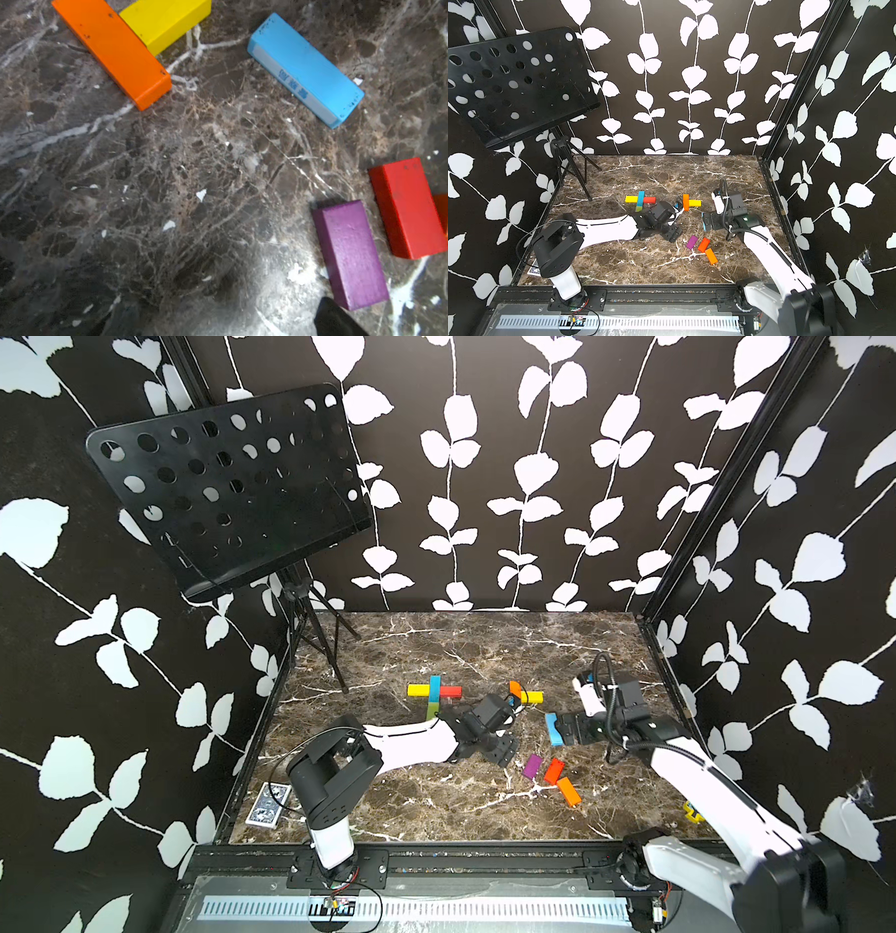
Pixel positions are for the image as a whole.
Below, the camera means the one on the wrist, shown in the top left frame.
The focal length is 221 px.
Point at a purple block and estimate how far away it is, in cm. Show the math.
Pixel: (348, 254)
Opposite edges: (324, 261), (375, 247)
Apparent span = sqrt((375 - 324)**2 + (261 - 247)**2) = 53 px
True span ~ 3.3 cm
Distance = focal length * true span / apparent span = 221 * 3.3 / 53 = 13.8 cm
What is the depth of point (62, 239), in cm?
13.8
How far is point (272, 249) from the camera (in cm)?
14.9
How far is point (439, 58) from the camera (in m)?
0.19
